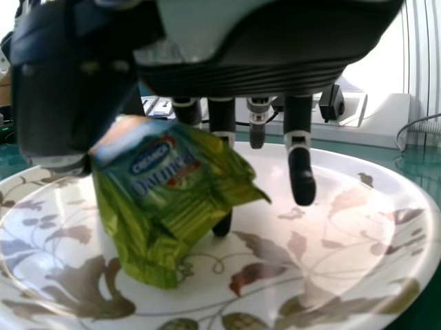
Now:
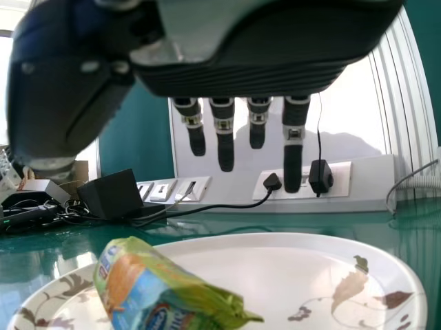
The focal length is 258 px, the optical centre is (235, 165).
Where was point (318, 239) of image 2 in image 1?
[321, 153]
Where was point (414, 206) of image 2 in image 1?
[423, 152]
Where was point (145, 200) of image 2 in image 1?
[148, 114]
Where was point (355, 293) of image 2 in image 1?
[356, 205]
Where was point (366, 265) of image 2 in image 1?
[371, 182]
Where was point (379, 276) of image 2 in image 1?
[385, 193]
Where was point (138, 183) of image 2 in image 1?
[143, 97]
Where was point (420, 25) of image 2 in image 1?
out of view
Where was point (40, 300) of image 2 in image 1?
[14, 183]
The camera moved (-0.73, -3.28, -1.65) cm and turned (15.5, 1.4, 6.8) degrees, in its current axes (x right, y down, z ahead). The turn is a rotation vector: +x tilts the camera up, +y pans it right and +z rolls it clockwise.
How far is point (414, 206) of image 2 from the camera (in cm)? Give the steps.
Same point in image 1: (423, 152)
Lens distortion: too large to triangulate
Depth by eye ~ 39.2 cm
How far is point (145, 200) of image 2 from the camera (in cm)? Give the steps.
Same point in image 1: (148, 114)
Lens distortion: small
With the camera's turn undone = (148, 114) rotated by (-15.5, -1.4, -6.8) degrees = (141, 195)
Shift in y = 195 - 200 = -5 px, too small to triangulate
Depth by eye ~ 94.2 cm
